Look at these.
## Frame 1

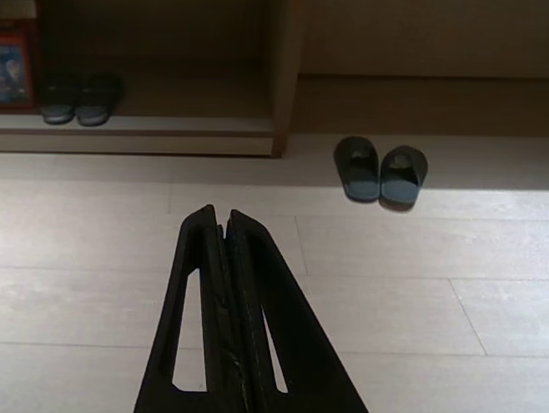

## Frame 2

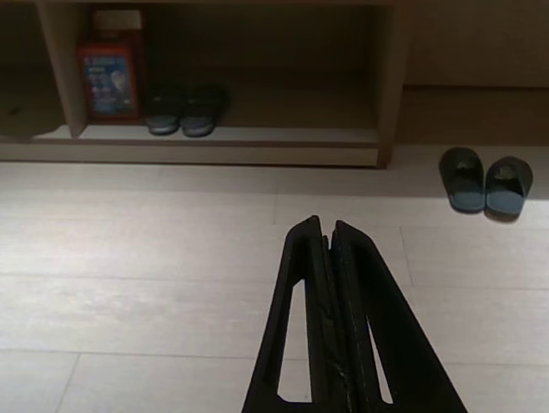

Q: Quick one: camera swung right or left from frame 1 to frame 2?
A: Left.
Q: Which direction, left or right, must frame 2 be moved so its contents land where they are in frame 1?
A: Left.
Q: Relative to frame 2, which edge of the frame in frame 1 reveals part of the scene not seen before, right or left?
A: Right.
